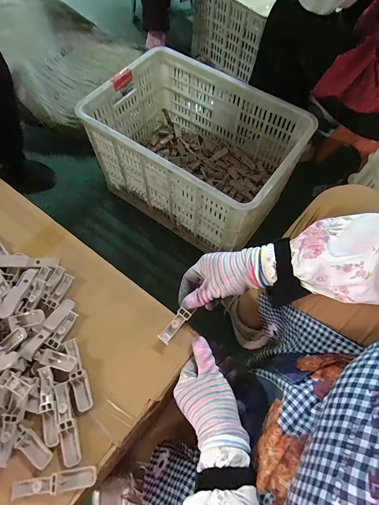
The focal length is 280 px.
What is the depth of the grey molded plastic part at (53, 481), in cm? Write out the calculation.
Endpoints: (11, 492), (97, 475)
Real span ≈ 10.8 cm
Span in pixels = sqrt((97 - 11)^2 + (492 - 475)^2) = 88 px
Depth = focal length * real span / span in pixels = 280 * 10.8 / 88 = 34.4 cm
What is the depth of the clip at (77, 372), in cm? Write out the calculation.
Endpoints: (66, 340), (87, 411)
Real span ≈ 10.6 cm
Span in pixels = sqrt((87 - 66)^2 + (411 - 340)^2) = 74 px
Depth = focal length * real span / span in pixels = 280 * 10.6 / 74 = 40.1 cm
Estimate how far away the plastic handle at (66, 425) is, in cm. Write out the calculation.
Endpoints: (60, 383), (73, 466)
Real span ≈ 11.4 cm
Span in pixels = sqrt((73 - 60)^2 + (466 - 383)^2) = 84 px
Depth = focal length * real span / span in pixels = 280 * 11.4 / 84 = 38.0 cm
